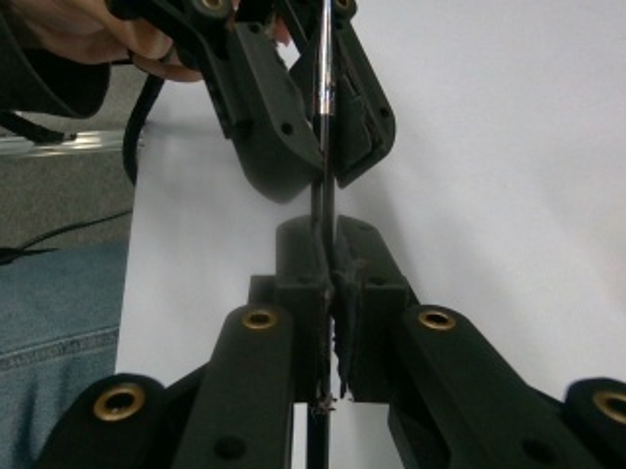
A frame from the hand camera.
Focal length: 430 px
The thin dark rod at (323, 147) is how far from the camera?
around 10.8 cm

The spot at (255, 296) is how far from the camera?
around 8.6 cm

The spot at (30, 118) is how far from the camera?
around 131.1 cm

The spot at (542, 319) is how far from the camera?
around 19.9 cm

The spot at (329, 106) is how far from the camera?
around 10.8 cm

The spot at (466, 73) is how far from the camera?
around 33.1 cm

